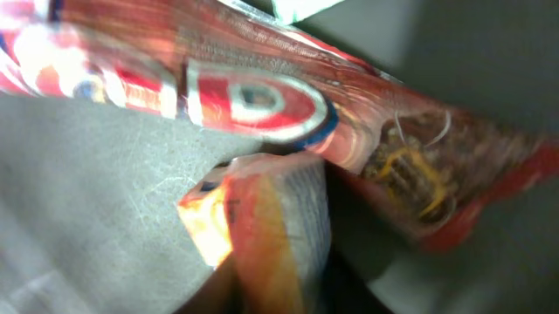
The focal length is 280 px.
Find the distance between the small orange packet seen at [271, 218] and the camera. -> 6.5 cm
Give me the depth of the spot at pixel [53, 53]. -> 8.5 cm
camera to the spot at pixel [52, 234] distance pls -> 13.7 cm
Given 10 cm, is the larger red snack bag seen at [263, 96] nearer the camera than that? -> yes
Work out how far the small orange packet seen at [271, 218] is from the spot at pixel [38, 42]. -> 8.9 cm
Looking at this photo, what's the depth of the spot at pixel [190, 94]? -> 8.2 cm
